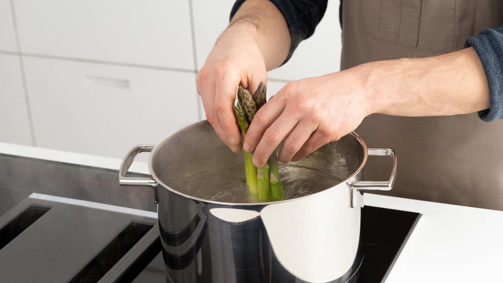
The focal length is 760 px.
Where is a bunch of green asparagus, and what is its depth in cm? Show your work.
Location: (269, 171)
Endpoints: (246, 90), (268, 200)
Size in pixels = √((268 − 246)² + (200 − 90)²) = 112 px
Real size ≈ 13.6 cm
Depth = focal length × real size ÷ size in pixels = 760 × 13.6 ÷ 112 = 92.3 cm
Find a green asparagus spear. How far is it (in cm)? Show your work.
Location: (247, 154)
Endpoints: (238, 102), (255, 194)
Size in pixels = √((255 − 238)² + (194 − 102)²) = 94 px
Real size ≈ 11.2 cm
Depth = focal length × real size ÷ size in pixels = 760 × 11.2 ÷ 94 = 90.6 cm
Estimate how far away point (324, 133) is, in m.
0.865
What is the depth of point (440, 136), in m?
1.113
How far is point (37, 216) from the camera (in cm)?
96.9
